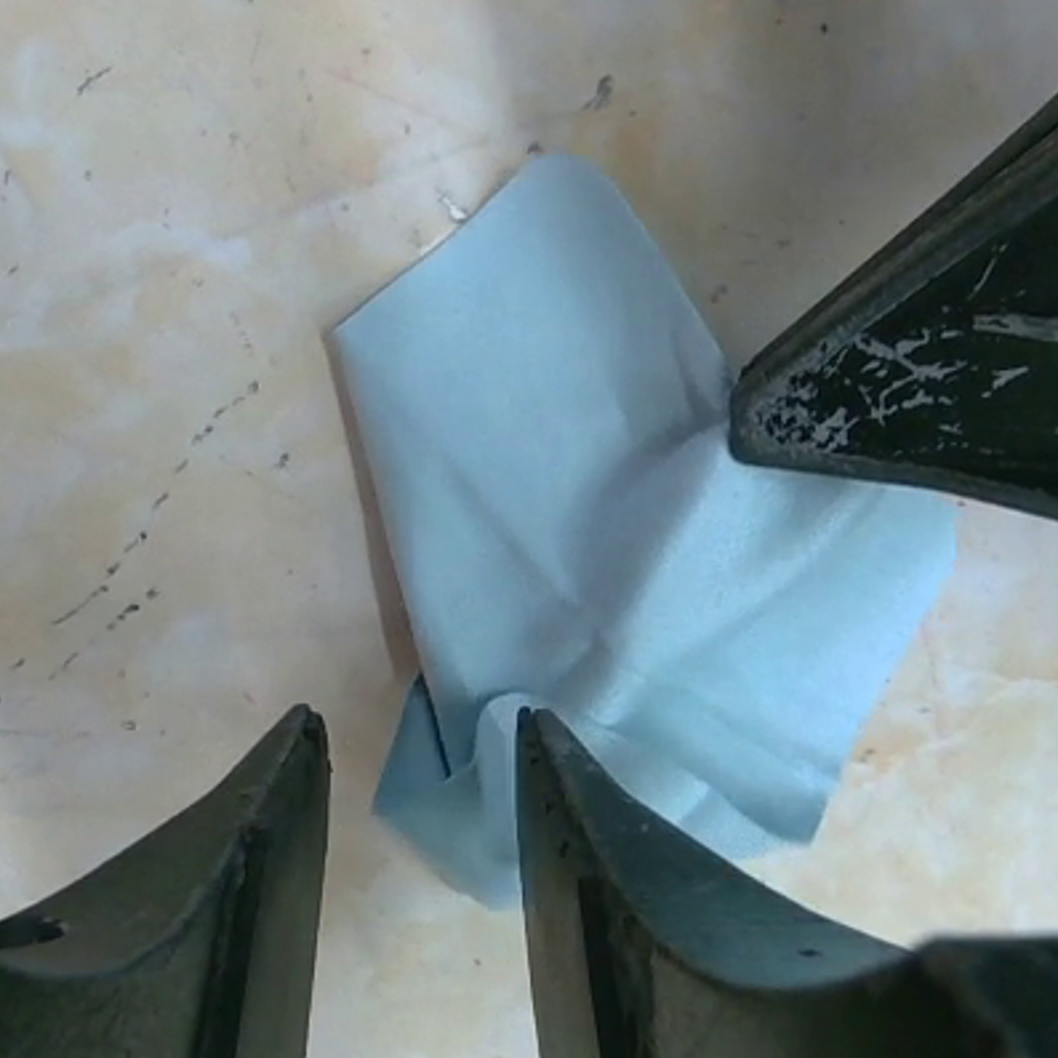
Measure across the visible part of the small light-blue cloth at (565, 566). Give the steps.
Physical size ≈ 11.2 cm
Opposite edges: (337, 348), (823, 812)
Size in the image = √((823 - 337)² + (812 - 348)²) = 672 px
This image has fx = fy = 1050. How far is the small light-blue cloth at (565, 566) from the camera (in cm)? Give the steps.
Distance from the camera = focal length · physical size / size in the image = 1050 · 11.2 / 672 = 17.5 cm
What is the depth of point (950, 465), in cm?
13.6
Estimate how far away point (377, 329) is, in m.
0.17
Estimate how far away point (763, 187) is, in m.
0.17
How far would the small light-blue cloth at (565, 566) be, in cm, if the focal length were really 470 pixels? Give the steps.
Distance from the camera = focal length · physical size / size in the image = 470 · 11.2 / 672 = 7.8 cm
